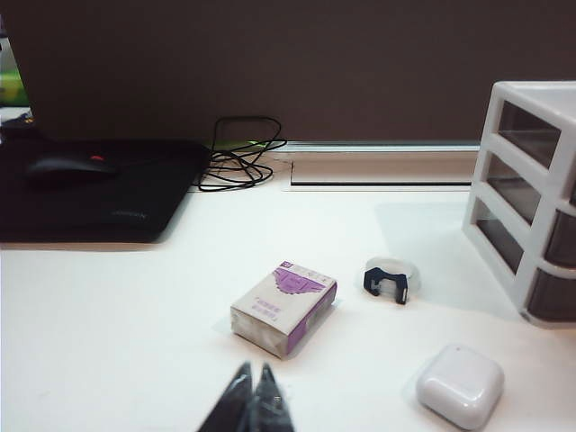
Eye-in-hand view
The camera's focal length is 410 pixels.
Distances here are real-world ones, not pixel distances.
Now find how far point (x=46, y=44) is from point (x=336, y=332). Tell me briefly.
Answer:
607 millimeters
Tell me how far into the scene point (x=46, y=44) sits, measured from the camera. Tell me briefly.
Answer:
Around 613 millimeters.
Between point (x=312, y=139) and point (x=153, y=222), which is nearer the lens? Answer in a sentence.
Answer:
Point (x=153, y=222) sits closer.
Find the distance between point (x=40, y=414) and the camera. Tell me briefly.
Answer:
Around 266 millimeters.
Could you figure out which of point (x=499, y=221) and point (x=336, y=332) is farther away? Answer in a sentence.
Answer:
Point (x=499, y=221) is farther.
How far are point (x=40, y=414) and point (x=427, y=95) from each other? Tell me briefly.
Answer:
approx 602 millimeters
